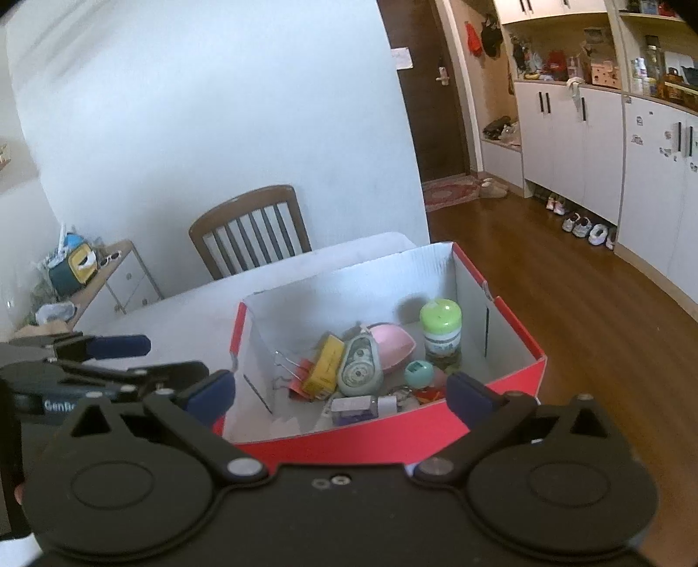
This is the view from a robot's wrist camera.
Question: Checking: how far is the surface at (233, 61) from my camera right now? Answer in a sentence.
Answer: I'd say 0.92 meters.

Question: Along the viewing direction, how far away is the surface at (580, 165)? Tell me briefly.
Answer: Close to 1.49 meters.

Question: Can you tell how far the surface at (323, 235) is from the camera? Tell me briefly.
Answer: Around 1.39 meters.

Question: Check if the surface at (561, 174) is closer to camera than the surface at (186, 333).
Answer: No

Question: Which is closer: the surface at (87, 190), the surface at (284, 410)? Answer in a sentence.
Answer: The surface at (284, 410) sits closer.

